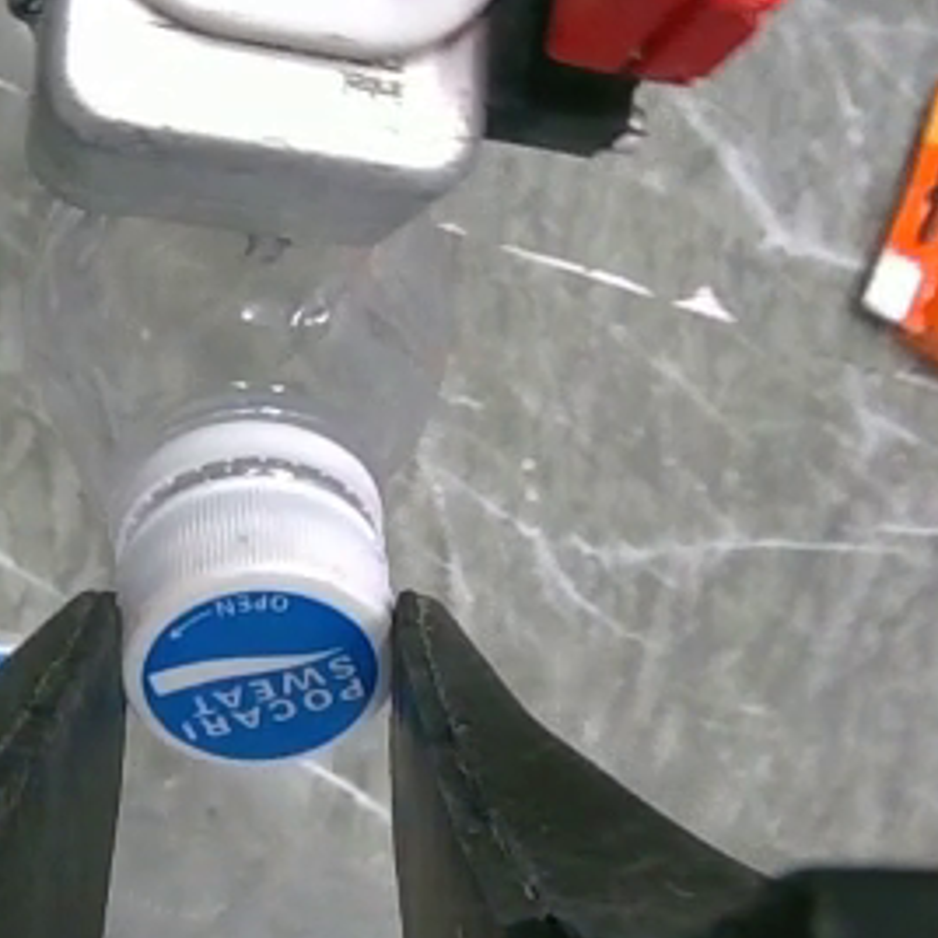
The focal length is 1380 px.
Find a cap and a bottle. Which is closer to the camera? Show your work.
Cap: at (257, 589), depth ~ 13.6 cm
Bottle: at (243, 386), depth ~ 16.2 cm
Depths: 13.6 < 16.2
Answer: cap
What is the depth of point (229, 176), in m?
0.129
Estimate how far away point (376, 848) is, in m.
0.468
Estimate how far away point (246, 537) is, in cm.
13.9
